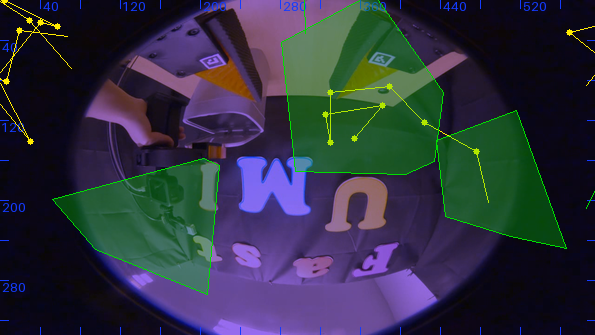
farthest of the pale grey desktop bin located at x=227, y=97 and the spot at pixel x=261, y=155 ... The spot at pixel x=261, y=155
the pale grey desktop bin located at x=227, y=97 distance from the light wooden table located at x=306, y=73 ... 39.7 cm
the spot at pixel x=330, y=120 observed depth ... 74.1 cm
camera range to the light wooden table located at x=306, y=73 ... 53.6 cm
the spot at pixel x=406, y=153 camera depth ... 71.7 cm
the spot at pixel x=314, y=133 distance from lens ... 74.0 cm
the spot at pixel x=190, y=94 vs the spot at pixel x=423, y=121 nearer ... The spot at pixel x=190, y=94
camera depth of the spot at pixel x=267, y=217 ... 75.7 cm
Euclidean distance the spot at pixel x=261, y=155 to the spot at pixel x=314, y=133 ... 29.7 cm
